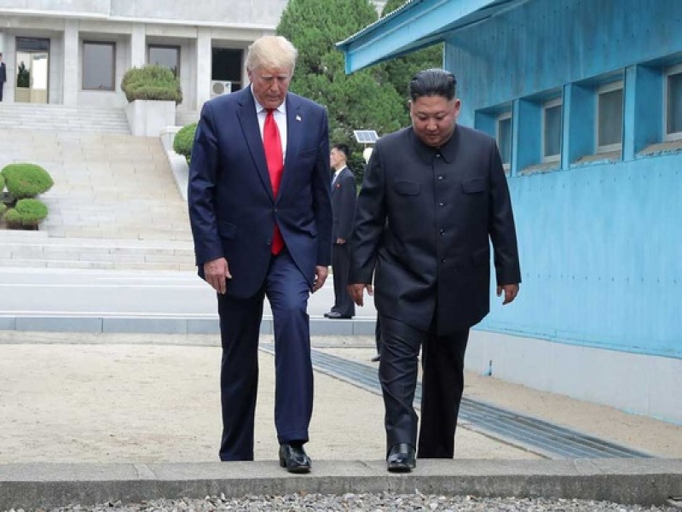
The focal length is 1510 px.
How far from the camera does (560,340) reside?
10.5 meters

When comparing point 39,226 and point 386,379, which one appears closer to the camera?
point 386,379

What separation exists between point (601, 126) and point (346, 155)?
5664mm

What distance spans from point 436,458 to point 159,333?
8.41 meters

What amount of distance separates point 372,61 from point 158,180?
27.0 m

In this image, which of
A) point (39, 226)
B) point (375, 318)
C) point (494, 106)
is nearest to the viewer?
point (494, 106)

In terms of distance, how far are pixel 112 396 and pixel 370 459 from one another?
3.19 meters

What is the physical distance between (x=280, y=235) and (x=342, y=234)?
9.01 m

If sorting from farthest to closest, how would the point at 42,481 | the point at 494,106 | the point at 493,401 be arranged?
the point at 494,106 > the point at 493,401 > the point at 42,481

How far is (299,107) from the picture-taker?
245 inches

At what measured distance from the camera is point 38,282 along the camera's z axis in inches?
884

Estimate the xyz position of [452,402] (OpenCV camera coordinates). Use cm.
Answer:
(48, 63, 646)

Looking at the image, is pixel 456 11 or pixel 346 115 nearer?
pixel 456 11

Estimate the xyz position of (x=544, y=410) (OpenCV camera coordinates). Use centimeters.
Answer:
(130, 99, 964)

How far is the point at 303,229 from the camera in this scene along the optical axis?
20.2 ft

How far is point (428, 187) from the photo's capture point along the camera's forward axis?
20.5 ft

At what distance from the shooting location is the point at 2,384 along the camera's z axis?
10.4m

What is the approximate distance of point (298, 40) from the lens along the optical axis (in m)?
41.8

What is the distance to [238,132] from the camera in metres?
6.10

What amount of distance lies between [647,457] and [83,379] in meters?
5.08

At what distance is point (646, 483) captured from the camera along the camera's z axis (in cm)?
605

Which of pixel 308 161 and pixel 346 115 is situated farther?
pixel 346 115

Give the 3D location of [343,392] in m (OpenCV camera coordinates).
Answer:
(0.01, 0.95, 10.42)
